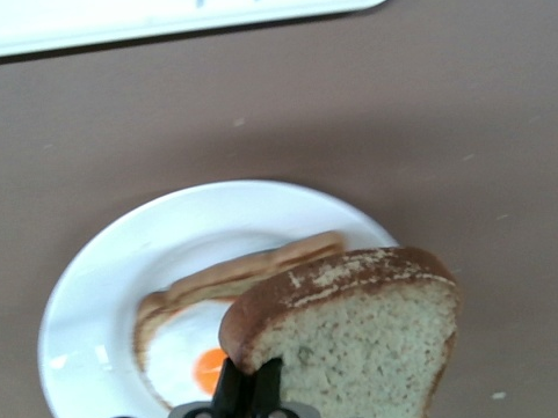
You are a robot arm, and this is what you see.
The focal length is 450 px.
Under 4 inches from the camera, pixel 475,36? No.
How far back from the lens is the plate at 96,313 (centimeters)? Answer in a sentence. From the lens, the plate at 96,313 is about 25.1 centimeters away.
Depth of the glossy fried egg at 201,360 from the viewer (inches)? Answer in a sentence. Looking through the camera, the glossy fried egg at 201,360 is about 11.0 inches away.
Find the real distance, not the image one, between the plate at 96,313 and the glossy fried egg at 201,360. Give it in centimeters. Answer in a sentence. distance from the plate at 96,313 to the glossy fried egg at 201,360 is roughly 7.1 centimeters
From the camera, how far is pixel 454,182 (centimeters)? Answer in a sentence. The camera is separated from pixel 454,182 by 28.1 centimeters.
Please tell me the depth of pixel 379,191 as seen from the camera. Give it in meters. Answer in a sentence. The distance between the lens and pixel 379,191 is 0.277 meters.
